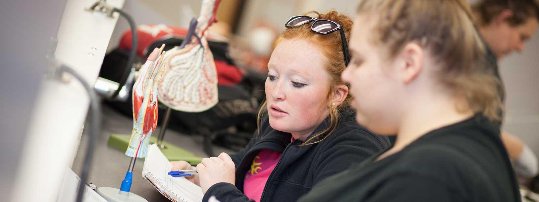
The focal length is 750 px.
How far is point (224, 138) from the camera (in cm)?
228.6
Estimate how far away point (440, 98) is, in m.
1.084
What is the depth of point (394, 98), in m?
1.107
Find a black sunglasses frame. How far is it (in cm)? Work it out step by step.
Position in the image: (324, 33)
Edges: (292, 16), (347, 46)
Size in the image = √((347 - 292)² + (46 - 16)²) = 63 px
Physical size ≈ 12.3 cm
Depth = focal length × physical size / size in the image = 750 × 12.3 / 63 = 146.4 cm
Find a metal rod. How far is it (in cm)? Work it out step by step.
Position in the image: (164, 128)
Edges: (159, 146), (168, 107)
Size in the image = √((168 - 159)² + (146 - 107)²) = 40 px
Physical size ≈ 10.1 cm
Depth = focal length × physical size / size in the image = 750 × 10.1 / 40 = 189.4 cm
